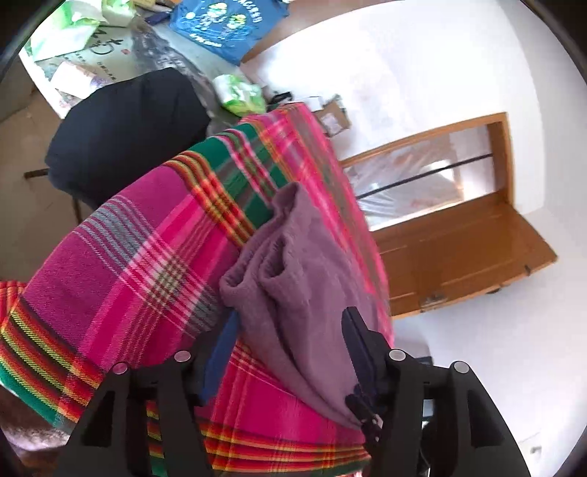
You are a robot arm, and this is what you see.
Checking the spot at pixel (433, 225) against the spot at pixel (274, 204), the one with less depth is the spot at pixel (274, 204).
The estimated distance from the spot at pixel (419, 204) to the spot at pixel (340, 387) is 2.082 m.
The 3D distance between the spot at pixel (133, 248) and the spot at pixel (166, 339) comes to 0.047 m.
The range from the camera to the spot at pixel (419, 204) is 1.848 m.
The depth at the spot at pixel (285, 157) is 0.284 m.
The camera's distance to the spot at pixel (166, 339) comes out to 0.092 m.
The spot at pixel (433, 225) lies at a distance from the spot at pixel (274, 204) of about 1.942 m.
